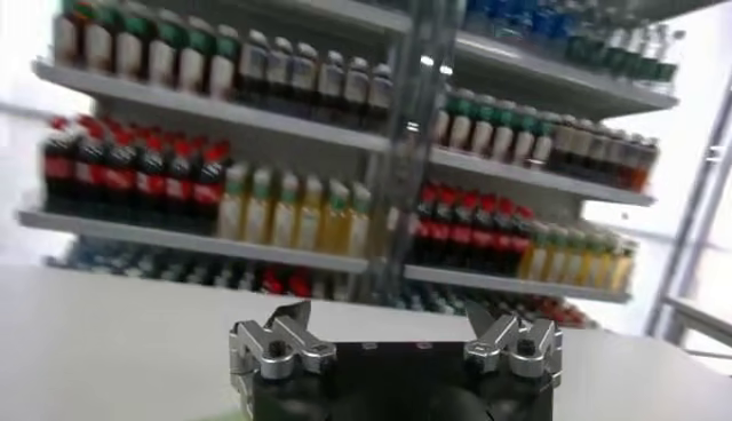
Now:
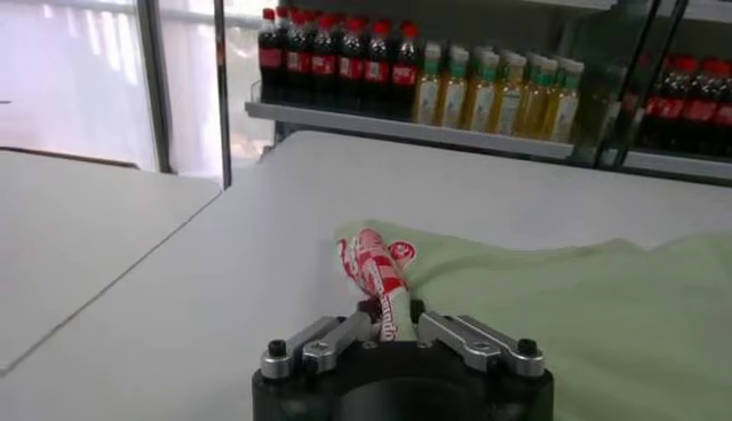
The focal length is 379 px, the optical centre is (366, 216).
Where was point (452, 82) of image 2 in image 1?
[254, 203]
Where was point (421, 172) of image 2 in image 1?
[125, 316]
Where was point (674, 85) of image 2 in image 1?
[439, 212]
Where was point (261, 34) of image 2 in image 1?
[48, 144]
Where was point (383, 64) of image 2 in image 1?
[184, 182]
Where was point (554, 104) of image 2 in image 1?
[348, 226]
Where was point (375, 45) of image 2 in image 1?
[177, 163]
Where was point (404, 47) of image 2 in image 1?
[206, 167]
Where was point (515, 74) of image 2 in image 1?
[313, 199]
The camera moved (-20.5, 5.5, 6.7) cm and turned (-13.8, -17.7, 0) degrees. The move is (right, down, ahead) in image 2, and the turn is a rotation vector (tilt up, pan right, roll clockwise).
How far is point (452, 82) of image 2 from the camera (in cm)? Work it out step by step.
In image 1: (254, 203)
Lens distortion: small
Without the rotation = (254, 203) rotated by (13.8, 17.7, 0) degrees = (373, 111)
Shift in x = 373 - 452 = -79 px
Pixels from centre = 373 - 366 = 7 px
Depth = (focal length × move right - pixels from centre × move ahead) / shift = (379 × (-20.5) - 7 × 6.7) / (-79) = (-7769.5 - 46.9) / (-79) = -7816.4 / (-79) = 98.9 cm
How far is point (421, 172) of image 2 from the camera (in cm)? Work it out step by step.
In image 1: (125, 316)
Lens distortion: small
Without the rotation = (125, 316) rotated by (13.8, 17.7, 0) degrees = (271, 215)
Shift in x = 271 - 421 = -150 px
Pixels from centre = 271 - 366 = -95 px
Depth = (focal length × move right - pixels from centre × move ahead) / shift = (379 × (-20.5) - (-95) × 6.7) / (-150) = (-7769.5 - (-636.5)) / (-150) = -7133 / (-150) = 47.6 cm
